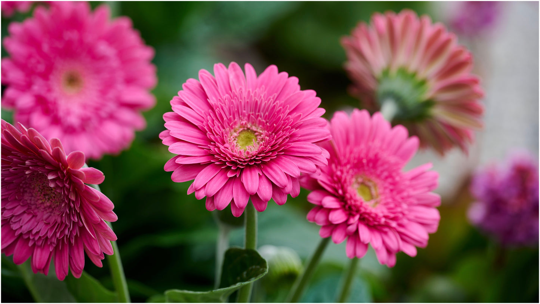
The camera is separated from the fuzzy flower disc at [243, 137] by 29.5 cm.
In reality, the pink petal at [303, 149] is 0.7 cm wide.
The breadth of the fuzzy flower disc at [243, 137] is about 8.3 cm.
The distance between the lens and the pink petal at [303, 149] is 26.9 cm.
